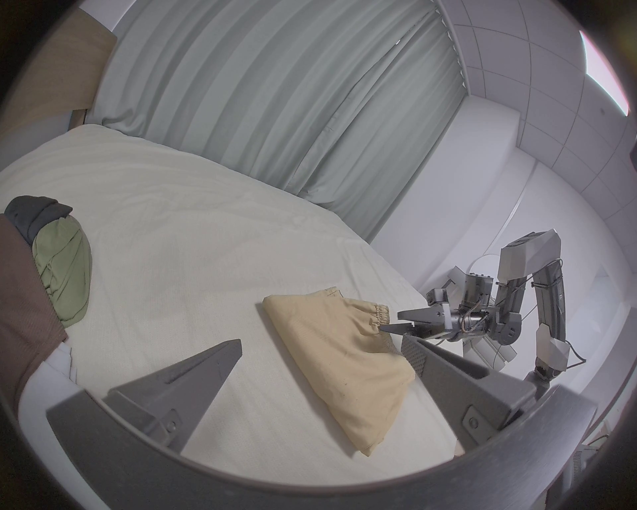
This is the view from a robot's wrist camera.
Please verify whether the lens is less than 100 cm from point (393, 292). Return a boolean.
true
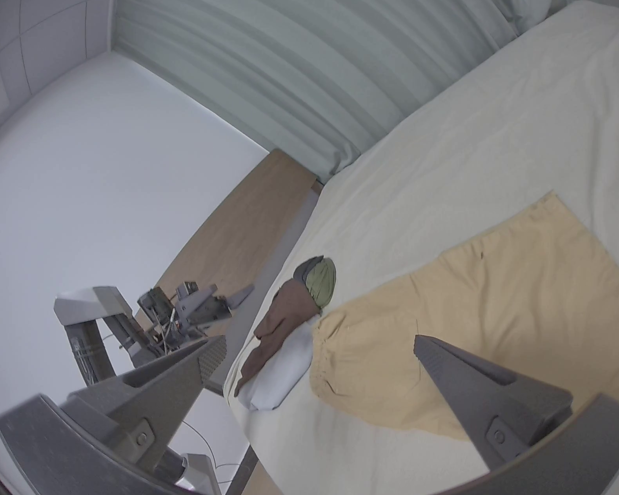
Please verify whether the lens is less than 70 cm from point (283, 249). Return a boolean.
false
